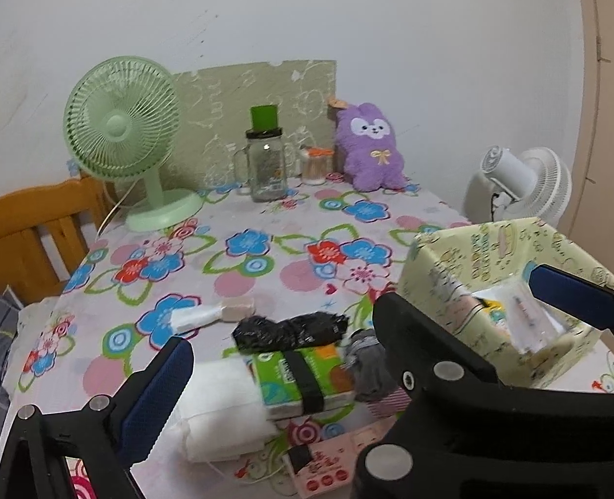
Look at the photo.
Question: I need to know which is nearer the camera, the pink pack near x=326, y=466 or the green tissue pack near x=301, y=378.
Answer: the pink pack

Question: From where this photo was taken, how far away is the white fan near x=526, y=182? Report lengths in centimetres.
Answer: about 64 centimetres

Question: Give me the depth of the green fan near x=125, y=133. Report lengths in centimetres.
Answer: about 38 centimetres

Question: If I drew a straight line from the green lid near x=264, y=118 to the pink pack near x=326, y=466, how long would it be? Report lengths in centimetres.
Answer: about 53 centimetres

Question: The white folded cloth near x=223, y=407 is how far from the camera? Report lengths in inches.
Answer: about 8 inches

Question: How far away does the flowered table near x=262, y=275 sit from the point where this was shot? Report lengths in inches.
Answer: about 15 inches

